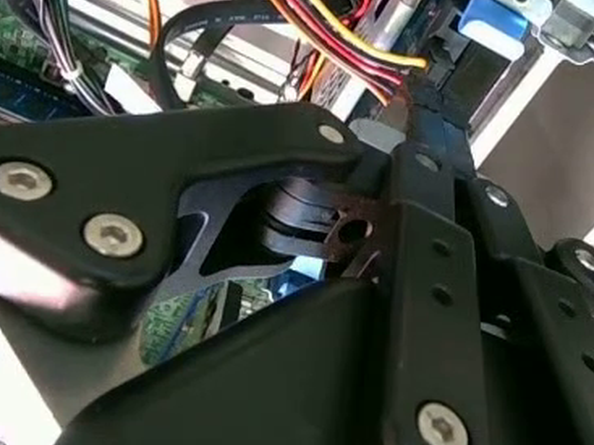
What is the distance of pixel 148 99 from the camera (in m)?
0.159

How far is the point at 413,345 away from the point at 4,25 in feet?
0.992

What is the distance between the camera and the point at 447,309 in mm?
80

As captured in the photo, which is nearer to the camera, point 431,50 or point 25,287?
point 25,287

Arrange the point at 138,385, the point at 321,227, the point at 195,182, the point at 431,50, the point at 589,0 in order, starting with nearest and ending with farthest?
the point at 138,385 → the point at 195,182 → the point at 321,227 → the point at 589,0 → the point at 431,50

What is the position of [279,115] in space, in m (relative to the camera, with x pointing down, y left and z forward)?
(-0.018, 0.003, 0.110)

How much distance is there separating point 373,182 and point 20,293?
63 millimetres

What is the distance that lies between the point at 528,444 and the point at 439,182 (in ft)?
0.173

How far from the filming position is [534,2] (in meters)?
0.146

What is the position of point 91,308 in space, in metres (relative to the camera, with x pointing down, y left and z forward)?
(0.009, 0.021, 0.071)

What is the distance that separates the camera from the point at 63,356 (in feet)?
0.238

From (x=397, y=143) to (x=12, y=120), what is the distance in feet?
0.781

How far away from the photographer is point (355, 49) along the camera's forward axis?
0.161 metres

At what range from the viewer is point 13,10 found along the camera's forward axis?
22.5 centimetres

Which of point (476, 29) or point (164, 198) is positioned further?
point (476, 29)

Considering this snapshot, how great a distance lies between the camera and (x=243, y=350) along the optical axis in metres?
0.073

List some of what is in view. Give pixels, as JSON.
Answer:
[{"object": "red-yellow-black disk wire", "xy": [347, 21]}]

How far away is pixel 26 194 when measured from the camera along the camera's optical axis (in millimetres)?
75
